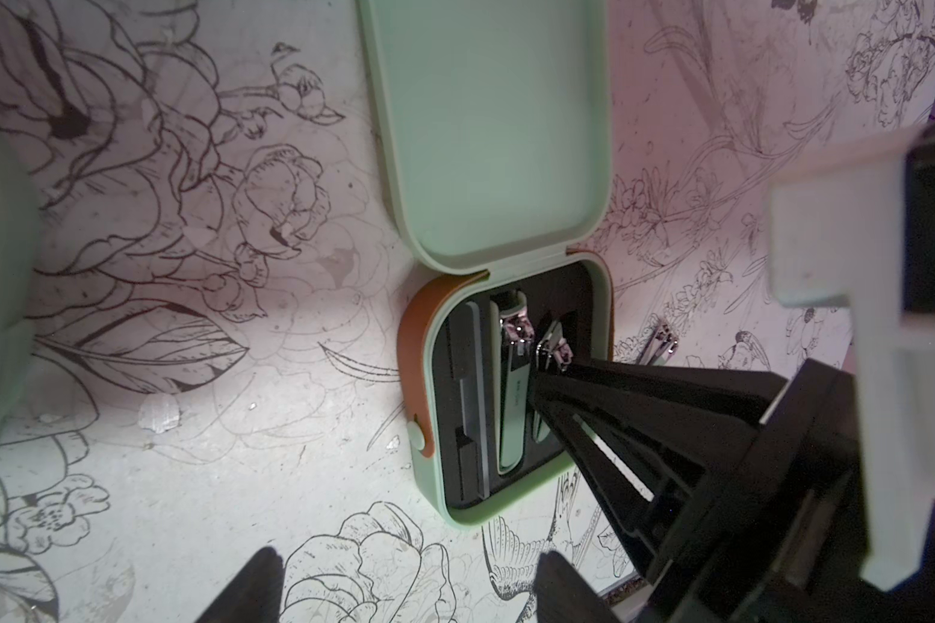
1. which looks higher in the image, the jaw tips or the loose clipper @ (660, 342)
The loose clipper @ (660, 342).
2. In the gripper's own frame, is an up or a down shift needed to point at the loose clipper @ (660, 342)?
Down.
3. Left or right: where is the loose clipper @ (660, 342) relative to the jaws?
Right.
